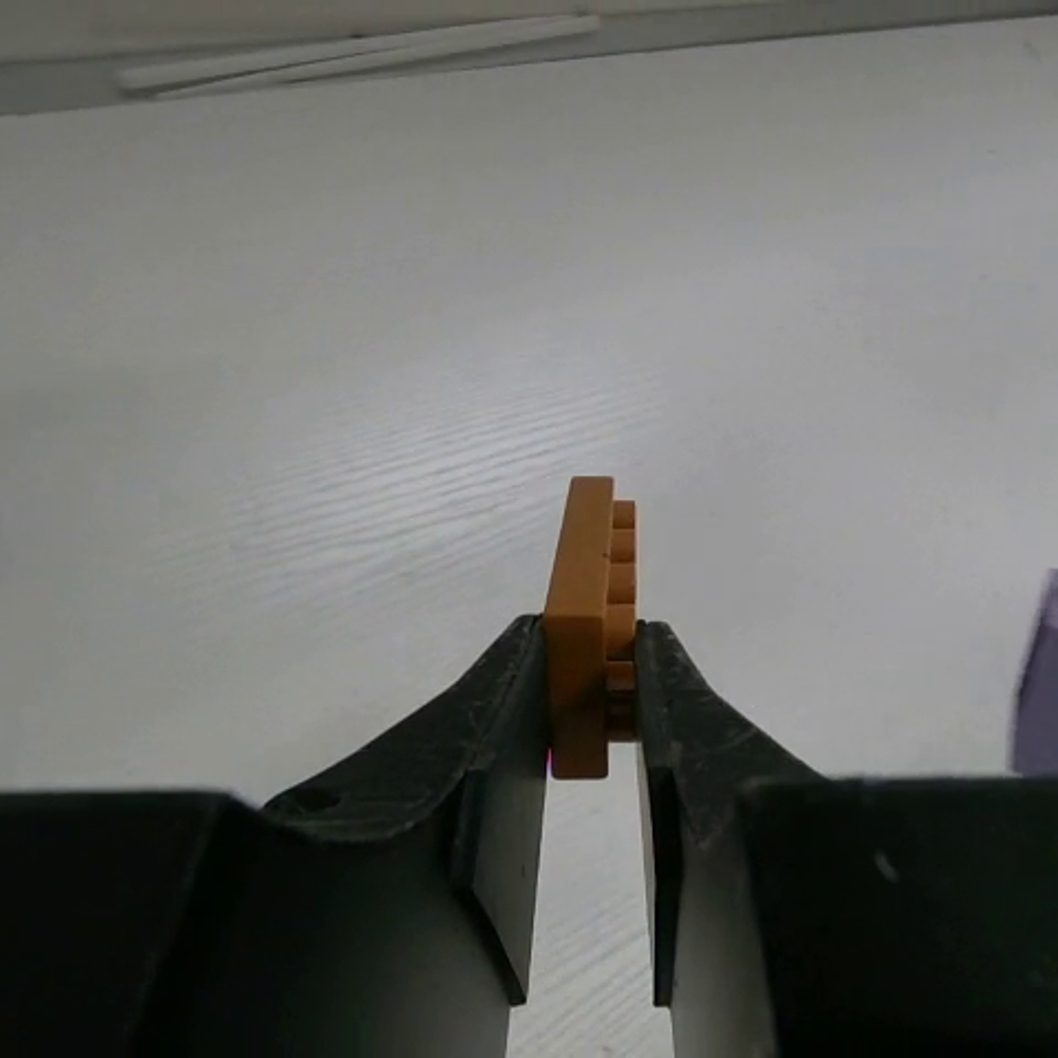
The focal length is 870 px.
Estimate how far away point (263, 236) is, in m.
0.347
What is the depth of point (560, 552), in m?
0.155
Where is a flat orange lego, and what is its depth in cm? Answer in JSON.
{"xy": [589, 607], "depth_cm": 13.7}
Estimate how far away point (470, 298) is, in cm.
38.2
